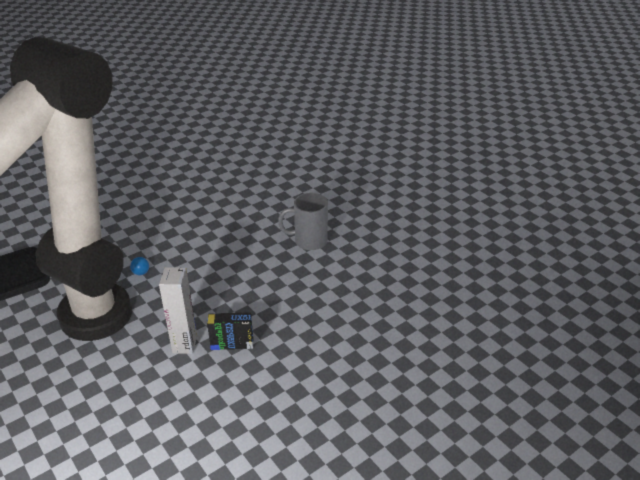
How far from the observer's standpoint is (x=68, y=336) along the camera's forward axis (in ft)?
4.411

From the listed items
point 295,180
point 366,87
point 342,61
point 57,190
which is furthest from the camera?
point 342,61

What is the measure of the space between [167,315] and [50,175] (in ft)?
1.039

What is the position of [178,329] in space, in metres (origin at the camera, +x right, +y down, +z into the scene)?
(-0.262, 0.165, 1.273)

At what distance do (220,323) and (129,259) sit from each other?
0.368 m

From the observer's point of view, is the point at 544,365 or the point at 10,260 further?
the point at 10,260

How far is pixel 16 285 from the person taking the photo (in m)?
1.463

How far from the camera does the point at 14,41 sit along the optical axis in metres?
2.498

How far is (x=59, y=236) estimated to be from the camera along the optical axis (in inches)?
48.57

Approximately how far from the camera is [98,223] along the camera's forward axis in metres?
1.256

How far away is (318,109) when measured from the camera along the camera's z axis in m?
2.084

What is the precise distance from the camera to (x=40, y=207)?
5.545 feet

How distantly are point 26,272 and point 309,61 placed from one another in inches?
49.26

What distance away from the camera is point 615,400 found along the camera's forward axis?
1.225m

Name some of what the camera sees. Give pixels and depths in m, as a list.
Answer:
- box (230, 331): 1.291 m
- mug (308, 222): 1.509 m

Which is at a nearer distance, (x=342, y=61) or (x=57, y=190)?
(x=57, y=190)

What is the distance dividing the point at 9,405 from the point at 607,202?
55.20 inches

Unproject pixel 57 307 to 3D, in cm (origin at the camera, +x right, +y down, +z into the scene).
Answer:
(-52.2, 13.4, 137.0)
